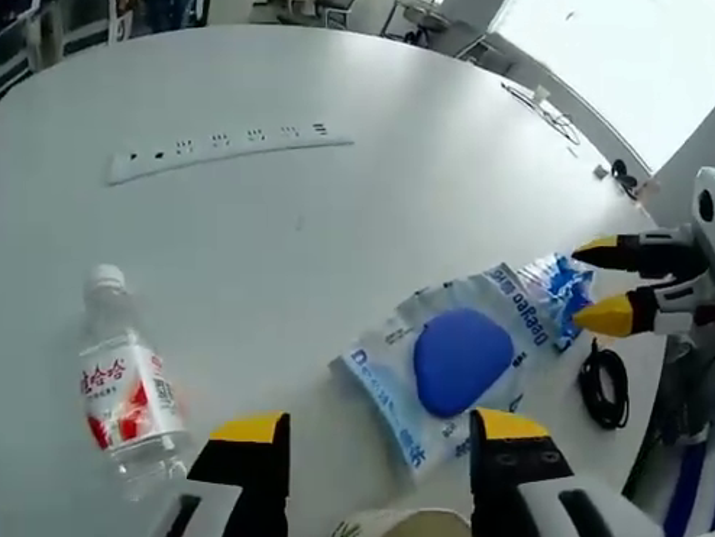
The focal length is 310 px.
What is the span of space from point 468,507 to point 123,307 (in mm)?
273

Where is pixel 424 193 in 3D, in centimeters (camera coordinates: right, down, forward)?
(7.8, -8.9, 34.5)

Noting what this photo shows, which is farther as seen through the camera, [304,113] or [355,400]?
[304,113]

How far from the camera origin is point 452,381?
0.690ft

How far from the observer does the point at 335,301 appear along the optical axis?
23.2 cm

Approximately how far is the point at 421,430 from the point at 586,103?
2.340 metres

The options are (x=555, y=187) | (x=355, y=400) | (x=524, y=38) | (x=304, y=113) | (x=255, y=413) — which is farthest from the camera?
(x=524, y=38)

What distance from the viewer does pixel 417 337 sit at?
22.7 cm

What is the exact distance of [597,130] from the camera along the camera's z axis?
1.442m

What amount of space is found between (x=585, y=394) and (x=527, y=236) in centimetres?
22.4

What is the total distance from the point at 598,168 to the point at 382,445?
3.885 ft

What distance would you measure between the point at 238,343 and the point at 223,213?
4.62 inches

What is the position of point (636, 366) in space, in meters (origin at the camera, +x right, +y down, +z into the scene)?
(0.440, 0.154, 0.314)

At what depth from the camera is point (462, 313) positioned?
0.249 m

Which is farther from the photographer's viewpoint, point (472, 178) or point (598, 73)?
point (598, 73)

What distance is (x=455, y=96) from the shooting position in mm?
619

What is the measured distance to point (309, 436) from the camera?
17.2 centimetres

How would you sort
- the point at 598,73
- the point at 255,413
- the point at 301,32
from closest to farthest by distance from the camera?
the point at 255,413 < the point at 301,32 < the point at 598,73

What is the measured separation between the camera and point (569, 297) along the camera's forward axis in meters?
0.270

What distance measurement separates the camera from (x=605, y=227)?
540 mm

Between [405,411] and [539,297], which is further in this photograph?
[539,297]

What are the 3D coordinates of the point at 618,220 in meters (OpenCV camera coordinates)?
(0.741, -0.148, 0.629)

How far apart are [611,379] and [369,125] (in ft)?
1.589
